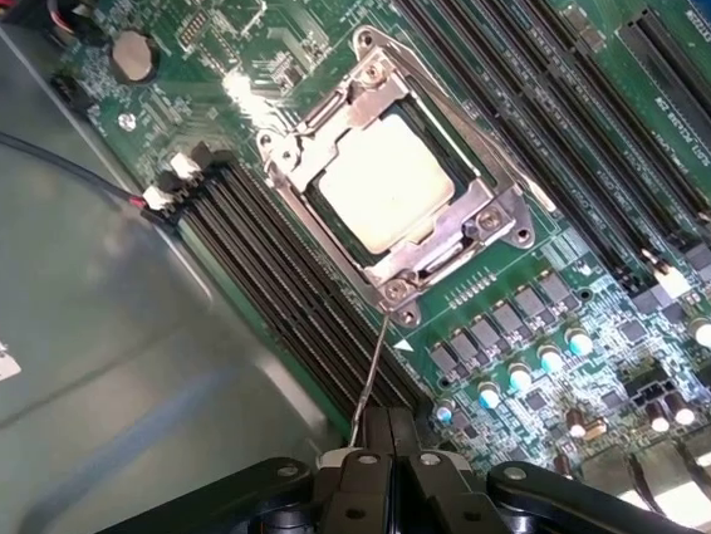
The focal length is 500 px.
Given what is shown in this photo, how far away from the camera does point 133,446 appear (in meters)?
0.151

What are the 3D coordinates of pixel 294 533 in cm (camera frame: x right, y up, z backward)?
(-1.2, -5.4, -9.7)

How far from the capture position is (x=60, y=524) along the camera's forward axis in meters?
0.122

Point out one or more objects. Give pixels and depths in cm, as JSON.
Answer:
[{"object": "green motherboard", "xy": [540, 319], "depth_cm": 19.1}]

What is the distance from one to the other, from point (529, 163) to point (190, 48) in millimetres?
146

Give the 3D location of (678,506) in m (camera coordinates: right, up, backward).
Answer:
(0.111, -0.082, -0.166)

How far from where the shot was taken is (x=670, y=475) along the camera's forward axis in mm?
172

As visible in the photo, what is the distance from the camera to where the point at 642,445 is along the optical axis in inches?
7.55

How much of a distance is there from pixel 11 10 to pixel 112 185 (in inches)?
2.88

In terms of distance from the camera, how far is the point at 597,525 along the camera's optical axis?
0.083 m

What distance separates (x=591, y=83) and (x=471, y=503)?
5.68 inches

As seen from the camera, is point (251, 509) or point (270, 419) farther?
point (270, 419)

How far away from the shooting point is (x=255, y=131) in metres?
0.209

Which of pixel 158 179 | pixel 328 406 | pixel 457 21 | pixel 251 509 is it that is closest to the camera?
pixel 251 509

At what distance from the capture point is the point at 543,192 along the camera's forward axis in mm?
180

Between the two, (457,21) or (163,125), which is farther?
(163,125)

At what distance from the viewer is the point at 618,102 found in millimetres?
167
